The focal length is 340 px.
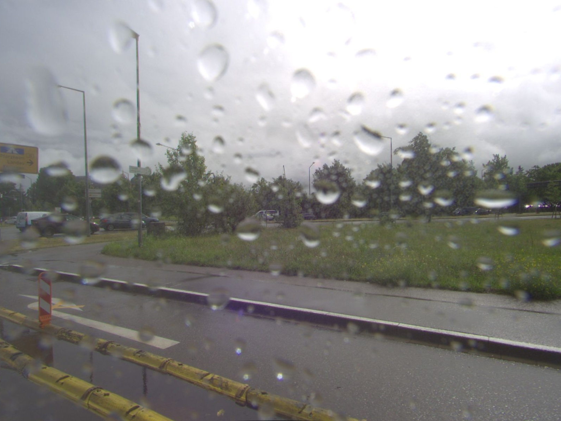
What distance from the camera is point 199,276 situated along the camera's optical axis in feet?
26.0

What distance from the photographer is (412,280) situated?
658 centimetres

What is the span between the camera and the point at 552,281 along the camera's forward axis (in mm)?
5461

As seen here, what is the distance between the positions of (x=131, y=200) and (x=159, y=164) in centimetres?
5641

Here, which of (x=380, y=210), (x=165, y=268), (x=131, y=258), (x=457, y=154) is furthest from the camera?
(x=380, y=210)

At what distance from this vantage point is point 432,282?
6.36m

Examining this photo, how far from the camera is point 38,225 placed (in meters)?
25.3

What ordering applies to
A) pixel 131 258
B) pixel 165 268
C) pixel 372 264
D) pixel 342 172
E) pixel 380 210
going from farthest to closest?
pixel 380 210 → pixel 342 172 → pixel 131 258 → pixel 165 268 → pixel 372 264

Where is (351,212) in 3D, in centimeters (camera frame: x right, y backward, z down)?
(1497, -7268, 41)

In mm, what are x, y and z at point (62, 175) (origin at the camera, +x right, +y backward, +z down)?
(-9576, -15021, -1486)

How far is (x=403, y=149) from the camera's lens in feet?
139

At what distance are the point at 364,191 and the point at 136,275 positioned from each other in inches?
2956

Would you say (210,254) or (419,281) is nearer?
(419,281)

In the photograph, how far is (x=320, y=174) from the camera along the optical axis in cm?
6579

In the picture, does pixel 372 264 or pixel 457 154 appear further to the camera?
pixel 457 154

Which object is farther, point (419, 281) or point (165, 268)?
point (165, 268)

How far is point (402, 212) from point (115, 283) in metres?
76.5

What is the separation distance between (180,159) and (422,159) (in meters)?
28.4

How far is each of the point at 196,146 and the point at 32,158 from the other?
858cm

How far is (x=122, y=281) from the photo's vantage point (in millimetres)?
7614

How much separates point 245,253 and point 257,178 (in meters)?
57.0

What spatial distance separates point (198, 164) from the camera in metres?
20.5

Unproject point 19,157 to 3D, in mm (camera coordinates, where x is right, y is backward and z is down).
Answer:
(-10720, -14032, -2077)
